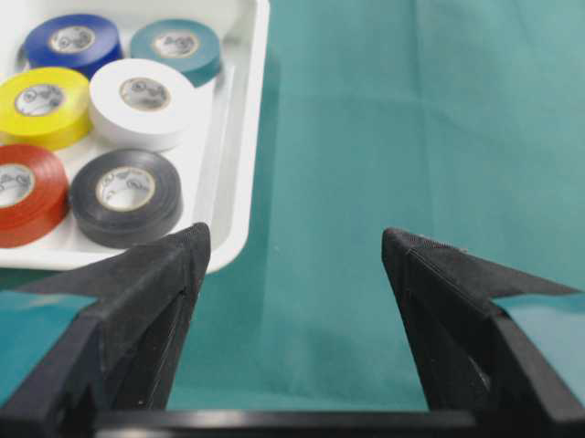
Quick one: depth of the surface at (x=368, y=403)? 31.4 centimeters.
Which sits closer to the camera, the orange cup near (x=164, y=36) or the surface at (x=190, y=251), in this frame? I can't answer that: there isn't an orange cup in the photo.
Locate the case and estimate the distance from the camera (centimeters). (x=229, y=182), 37.0 centimeters
